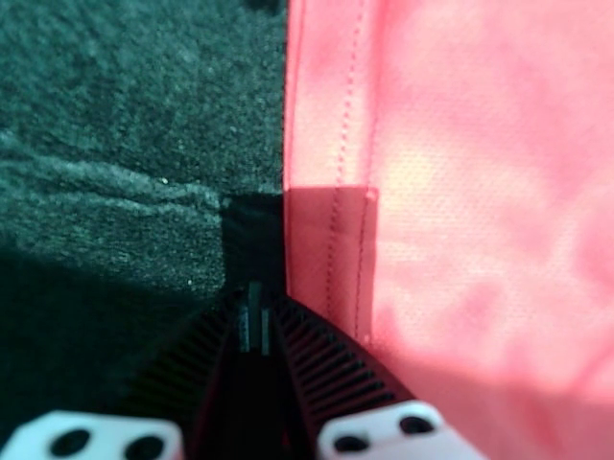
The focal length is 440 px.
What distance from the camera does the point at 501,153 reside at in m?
0.114

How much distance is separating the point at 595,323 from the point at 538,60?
76 mm

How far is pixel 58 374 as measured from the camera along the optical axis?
0.131 metres

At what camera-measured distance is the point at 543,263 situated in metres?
0.122

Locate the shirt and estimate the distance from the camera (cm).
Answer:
[460, 192], 11.4 cm

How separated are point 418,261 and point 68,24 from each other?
10.6 cm

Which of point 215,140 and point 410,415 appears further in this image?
point 215,140

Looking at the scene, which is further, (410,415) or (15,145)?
(15,145)

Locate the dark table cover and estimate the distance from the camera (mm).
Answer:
(116,144), 113 mm

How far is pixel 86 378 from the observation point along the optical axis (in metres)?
0.131

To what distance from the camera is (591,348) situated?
12.9 cm

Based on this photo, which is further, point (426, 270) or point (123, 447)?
point (426, 270)

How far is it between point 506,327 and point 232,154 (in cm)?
9.1

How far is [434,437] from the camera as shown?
0.246 ft

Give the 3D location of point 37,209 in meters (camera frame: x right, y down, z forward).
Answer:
(-0.068, -0.004, 0.115)

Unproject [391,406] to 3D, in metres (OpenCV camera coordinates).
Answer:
(0.018, 0.034, 0.081)

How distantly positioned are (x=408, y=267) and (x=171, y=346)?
6.4 centimetres

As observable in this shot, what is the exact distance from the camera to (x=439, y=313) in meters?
0.122

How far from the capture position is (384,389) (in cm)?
8.7
